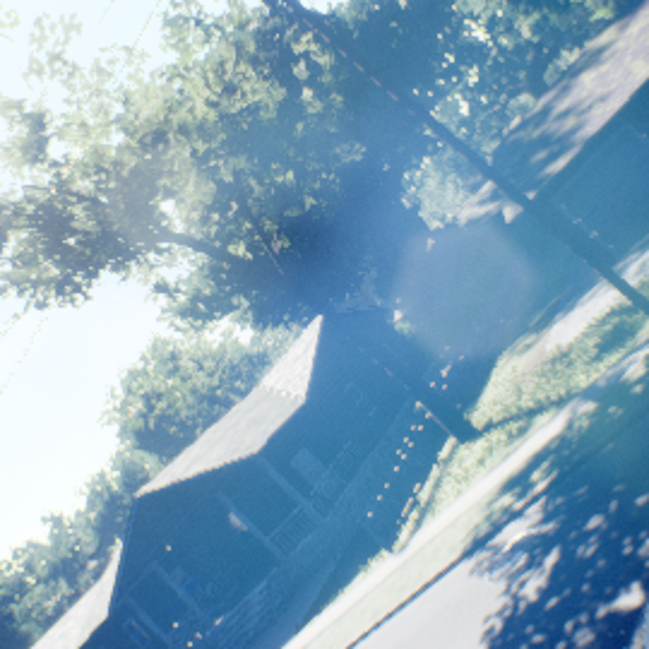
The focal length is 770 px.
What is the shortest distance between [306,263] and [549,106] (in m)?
22.4

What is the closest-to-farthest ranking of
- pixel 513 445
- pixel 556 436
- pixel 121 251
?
1. pixel 556 436
2. pixel 513 445
3. pixel 121 251

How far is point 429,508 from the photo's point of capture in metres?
21.8

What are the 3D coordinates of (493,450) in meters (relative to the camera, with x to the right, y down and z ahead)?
(4.32, 3.08, 20.59)

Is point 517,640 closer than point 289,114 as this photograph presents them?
Yes

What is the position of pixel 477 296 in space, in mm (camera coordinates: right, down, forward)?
(9474, -2084, 48798)

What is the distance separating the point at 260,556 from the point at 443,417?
611 inches

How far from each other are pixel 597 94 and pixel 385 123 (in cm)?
3410

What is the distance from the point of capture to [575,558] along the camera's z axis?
1168 cm

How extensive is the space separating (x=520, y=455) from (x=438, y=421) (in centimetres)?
684

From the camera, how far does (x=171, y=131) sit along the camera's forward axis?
2518 cm

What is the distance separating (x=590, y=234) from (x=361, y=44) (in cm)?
3274

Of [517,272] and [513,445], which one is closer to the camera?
[513,445]

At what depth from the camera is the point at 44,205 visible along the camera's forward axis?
80.2ft

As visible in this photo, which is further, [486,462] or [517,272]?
[517,272]

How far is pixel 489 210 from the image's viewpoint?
58.8 metres

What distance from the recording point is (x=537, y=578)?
1231 cm

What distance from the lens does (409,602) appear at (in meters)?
16.9

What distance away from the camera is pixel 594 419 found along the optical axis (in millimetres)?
15292

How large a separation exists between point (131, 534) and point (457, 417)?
1451 centimetres

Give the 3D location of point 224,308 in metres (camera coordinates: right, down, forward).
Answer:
(-6.84, -1.40, 52.09)

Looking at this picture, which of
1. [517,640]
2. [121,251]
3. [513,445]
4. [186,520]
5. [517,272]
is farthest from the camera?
[517,272]

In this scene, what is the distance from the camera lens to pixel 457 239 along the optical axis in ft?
175
